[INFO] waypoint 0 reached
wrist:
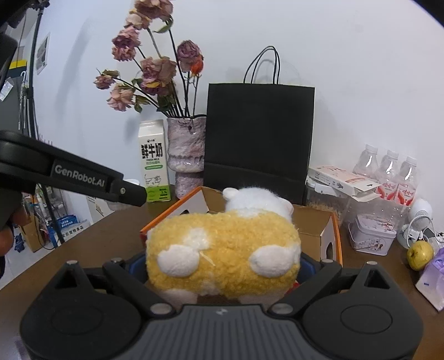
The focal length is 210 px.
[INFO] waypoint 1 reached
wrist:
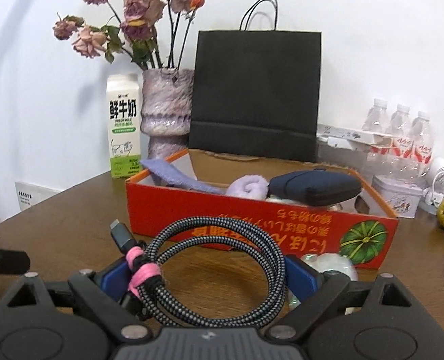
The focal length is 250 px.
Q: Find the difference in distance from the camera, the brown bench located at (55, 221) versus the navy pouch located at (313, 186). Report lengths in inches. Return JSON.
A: {"value_in": 3.2}
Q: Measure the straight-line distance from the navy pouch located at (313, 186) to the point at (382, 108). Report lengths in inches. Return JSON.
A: {"value_in": 15.1}
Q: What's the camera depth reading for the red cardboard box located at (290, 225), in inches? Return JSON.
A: {"value_in": 10.2}
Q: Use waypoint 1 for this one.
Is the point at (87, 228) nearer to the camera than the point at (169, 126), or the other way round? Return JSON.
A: {"value": "point at (87, 228)"}
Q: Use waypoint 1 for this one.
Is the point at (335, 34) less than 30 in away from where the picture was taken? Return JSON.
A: {"value": true}
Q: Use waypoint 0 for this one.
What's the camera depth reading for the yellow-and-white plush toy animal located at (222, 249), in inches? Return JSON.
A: {"value_in": 3.7}
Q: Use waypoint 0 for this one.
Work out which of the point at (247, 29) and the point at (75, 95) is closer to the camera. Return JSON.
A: {"value": "point at (247, 29)"}
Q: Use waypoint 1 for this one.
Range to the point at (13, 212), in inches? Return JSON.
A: {"value_in": 39.6}
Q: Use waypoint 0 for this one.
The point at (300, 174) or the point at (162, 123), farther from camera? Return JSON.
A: {"value": "point at (162, 123)"}
